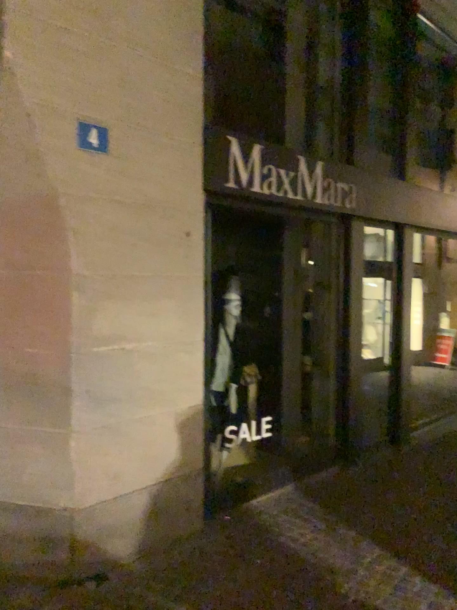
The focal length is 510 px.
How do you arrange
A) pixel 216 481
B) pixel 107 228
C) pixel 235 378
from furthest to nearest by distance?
1. pixel 235 378
2. pixel 216 481
3. pixel 107 228

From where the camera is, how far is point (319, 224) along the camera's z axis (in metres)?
4.91

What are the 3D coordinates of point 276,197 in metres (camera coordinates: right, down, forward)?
(0.40, -0.82, 4.17)

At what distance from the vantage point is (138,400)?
317cm

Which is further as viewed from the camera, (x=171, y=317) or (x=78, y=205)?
(x=171, y=317)

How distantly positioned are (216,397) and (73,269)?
7.10 feet

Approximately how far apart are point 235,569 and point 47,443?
135cm

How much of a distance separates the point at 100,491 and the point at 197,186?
6.67ft

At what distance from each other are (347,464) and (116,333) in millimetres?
3016

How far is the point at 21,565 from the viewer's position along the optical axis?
293 cm

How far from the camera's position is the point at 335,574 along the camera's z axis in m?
3.06

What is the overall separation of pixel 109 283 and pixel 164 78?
136 centimetres

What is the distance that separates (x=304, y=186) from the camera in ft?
14.4

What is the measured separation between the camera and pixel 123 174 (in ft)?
10.0

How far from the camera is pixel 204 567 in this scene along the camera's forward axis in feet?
10.0

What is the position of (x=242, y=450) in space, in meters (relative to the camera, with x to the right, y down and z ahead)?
(0.13, 1.34, 4.51)

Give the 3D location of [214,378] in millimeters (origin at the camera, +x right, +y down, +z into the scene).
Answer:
(-125, 753, 4766)

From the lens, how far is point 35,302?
2.88 meters

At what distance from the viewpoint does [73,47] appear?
9.14 ft

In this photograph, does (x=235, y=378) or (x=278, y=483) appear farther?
(x=235, y=378)

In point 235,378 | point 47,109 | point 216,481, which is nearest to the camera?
point 47,109

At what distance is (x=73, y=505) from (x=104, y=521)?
239 millimetres

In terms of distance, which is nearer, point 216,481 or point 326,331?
point 216,481
